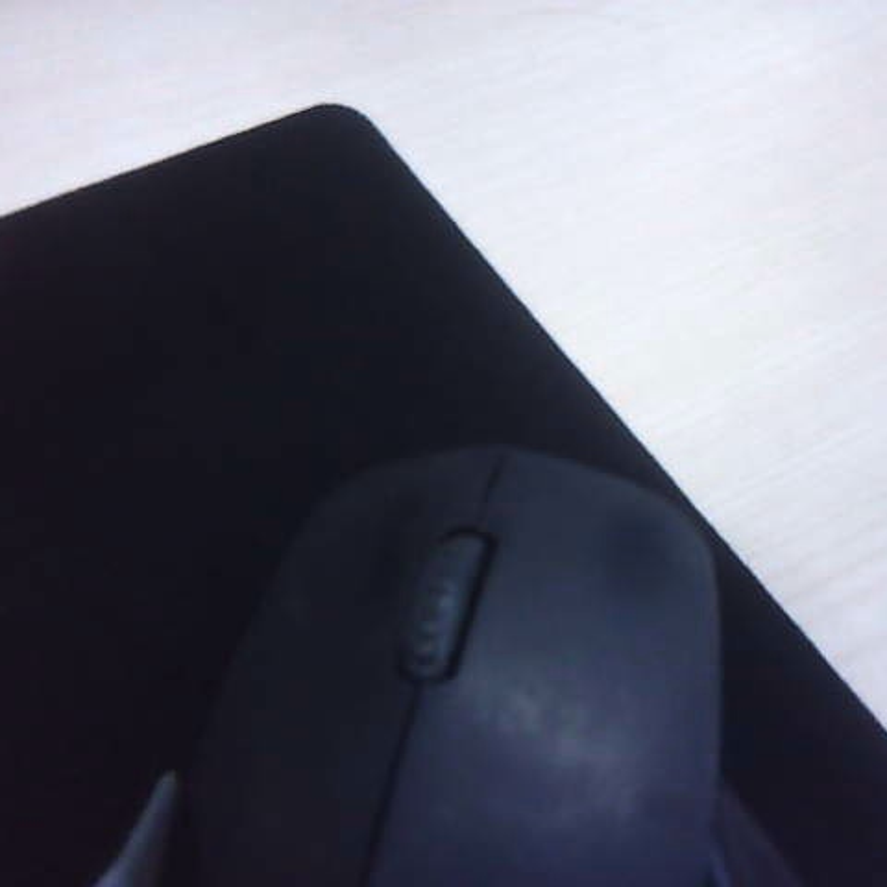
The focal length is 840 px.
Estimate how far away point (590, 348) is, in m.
0.158
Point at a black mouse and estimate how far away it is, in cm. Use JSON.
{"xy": [470, 701], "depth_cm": 8.0}
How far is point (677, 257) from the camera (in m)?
0.174
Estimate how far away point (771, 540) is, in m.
0.153
